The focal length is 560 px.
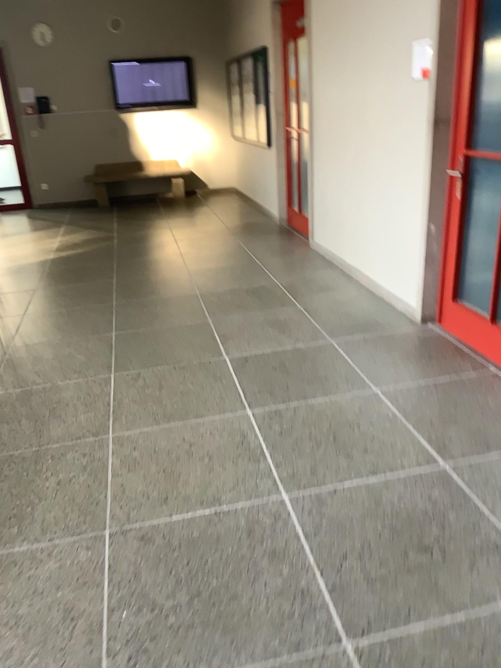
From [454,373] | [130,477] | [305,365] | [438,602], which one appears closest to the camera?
[438,602]

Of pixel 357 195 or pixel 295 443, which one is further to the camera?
pixel 357 195

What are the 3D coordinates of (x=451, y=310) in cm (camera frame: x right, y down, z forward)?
(124, -13, 345)

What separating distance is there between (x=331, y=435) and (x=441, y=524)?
0.69m

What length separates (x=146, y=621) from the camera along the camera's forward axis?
173 cm

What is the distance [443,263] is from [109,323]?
237 centimetres

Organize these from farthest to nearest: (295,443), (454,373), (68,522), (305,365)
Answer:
(305,365)
(454,373)
(295,443)
(68,522)

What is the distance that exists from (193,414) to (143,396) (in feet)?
1.20

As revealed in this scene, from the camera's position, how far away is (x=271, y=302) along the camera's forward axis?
432cm

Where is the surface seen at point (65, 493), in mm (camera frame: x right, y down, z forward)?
(-777, 672, 2328)

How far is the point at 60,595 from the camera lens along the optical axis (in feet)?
6.04

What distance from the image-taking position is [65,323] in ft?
13.7

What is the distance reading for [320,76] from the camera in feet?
16.4

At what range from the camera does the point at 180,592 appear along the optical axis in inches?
71.9

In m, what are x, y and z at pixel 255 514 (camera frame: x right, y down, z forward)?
(0.02, 0.70, 2.15)

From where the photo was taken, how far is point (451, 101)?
3176 mm

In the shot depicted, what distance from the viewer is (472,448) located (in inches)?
96.3

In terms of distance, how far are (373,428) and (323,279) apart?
2.35m

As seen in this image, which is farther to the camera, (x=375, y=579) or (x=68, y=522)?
(x=68, y=522)

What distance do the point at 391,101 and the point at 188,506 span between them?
295 centimetres

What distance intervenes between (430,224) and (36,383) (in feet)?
8.37

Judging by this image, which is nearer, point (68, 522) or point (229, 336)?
point (68, 522)

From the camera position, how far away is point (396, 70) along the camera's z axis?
361 centimetres
